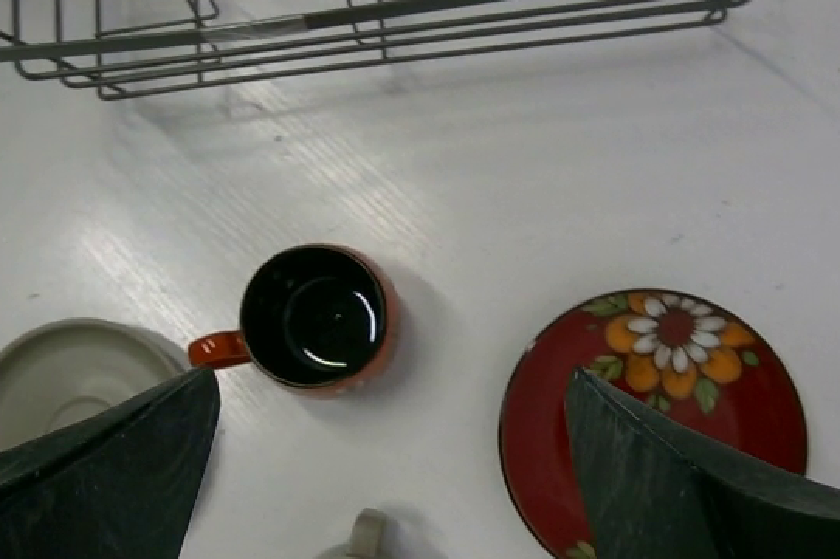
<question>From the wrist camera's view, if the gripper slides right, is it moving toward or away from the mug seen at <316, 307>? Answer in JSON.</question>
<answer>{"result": "away from"}</answer>
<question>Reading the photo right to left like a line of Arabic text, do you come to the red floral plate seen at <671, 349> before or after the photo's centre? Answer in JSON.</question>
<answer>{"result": "before"}</answer>
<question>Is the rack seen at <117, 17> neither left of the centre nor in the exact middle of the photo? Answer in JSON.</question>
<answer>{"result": "no"}</answer>
